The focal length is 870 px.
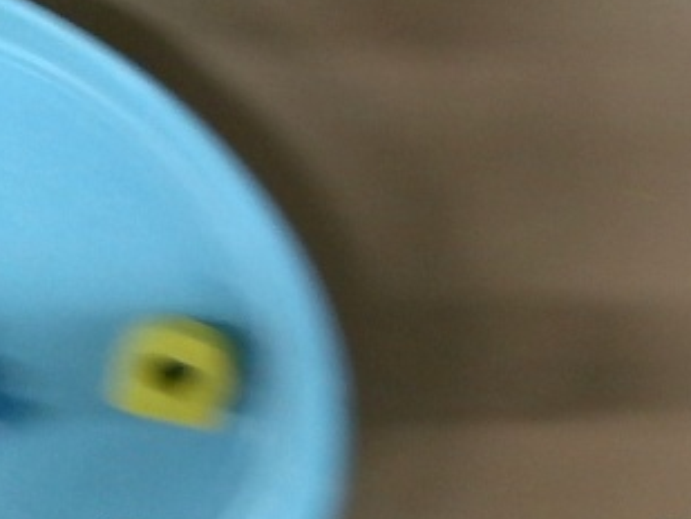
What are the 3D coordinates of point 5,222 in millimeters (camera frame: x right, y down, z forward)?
(-73, -8, 198)

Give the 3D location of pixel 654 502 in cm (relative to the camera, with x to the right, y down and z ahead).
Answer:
(8.3, 6.5, 22.7)

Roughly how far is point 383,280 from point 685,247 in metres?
0.071

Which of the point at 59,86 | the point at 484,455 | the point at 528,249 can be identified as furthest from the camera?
the point at 484,455

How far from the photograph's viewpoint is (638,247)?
0.195 meters

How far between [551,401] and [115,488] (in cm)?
11.1

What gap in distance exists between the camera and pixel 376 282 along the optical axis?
203 millimetres

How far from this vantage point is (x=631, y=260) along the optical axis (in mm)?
196

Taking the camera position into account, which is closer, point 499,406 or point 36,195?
point 36,195

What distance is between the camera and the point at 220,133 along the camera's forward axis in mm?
190

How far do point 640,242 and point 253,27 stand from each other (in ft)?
0.323

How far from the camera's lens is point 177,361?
8.16 inches

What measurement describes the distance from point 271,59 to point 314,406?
3.01 inches

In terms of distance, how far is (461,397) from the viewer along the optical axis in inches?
8.50

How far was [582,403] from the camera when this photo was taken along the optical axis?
0.215 metres

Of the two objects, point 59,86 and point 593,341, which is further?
point 593,341

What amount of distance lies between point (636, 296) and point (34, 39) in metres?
0.139

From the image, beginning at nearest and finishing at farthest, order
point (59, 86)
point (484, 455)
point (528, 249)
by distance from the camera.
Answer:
point (59, 86) < point (528, 249) < point (484, 455)

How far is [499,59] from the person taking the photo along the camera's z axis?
0.178 m

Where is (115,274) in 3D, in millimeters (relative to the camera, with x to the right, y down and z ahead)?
(-50, 3, 201)

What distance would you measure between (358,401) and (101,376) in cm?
6.1

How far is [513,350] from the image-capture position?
0.209 m

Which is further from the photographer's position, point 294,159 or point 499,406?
point 499,406
